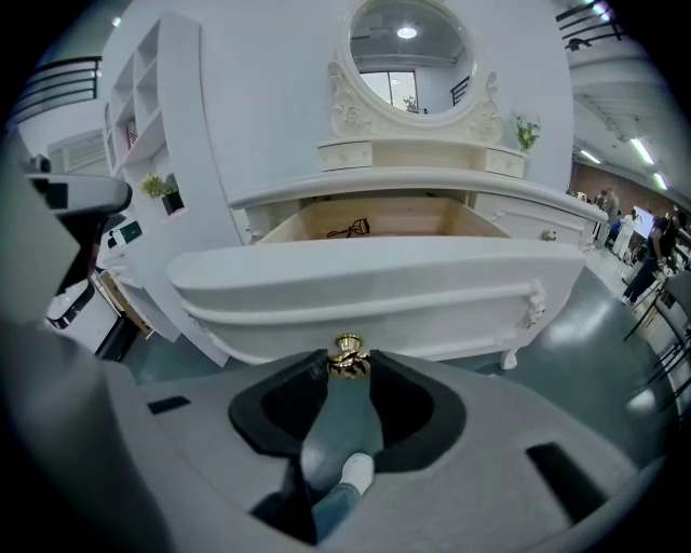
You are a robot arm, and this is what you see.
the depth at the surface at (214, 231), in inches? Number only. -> 27.4
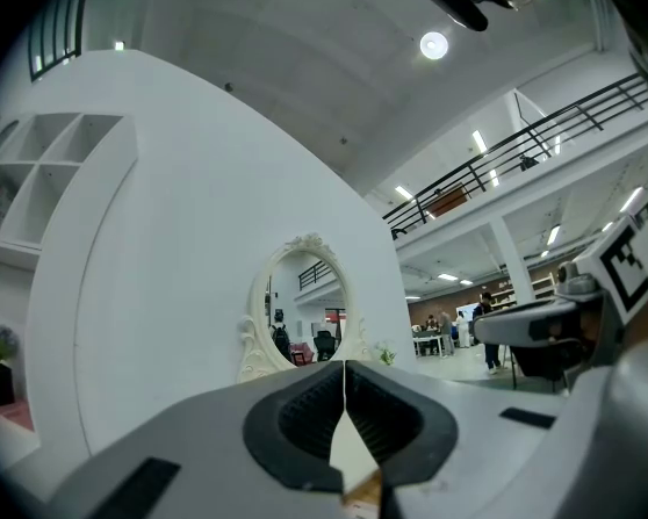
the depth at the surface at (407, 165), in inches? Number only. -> 179.1
